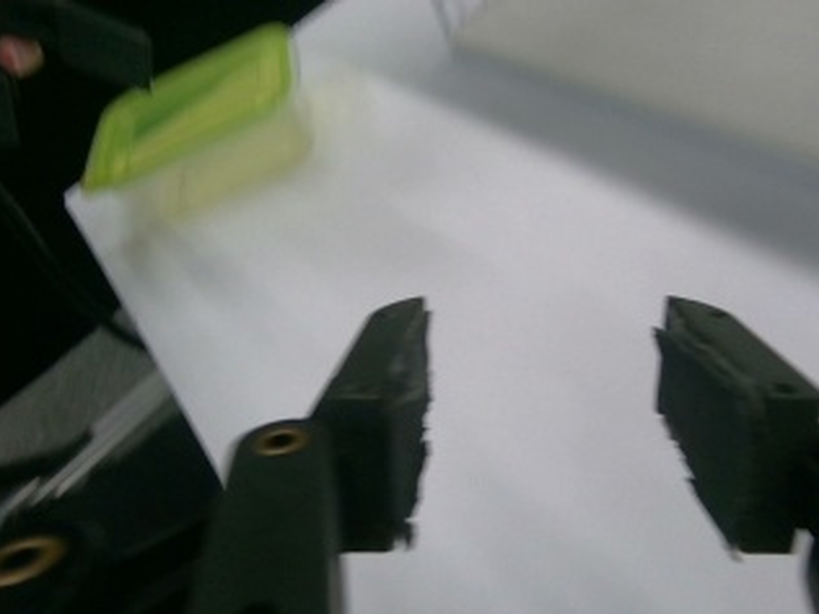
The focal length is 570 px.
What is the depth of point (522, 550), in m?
0.21
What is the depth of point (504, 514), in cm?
21.7
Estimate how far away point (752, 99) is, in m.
0.28
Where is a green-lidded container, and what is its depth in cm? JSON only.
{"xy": [193, 138], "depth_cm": 34.6}
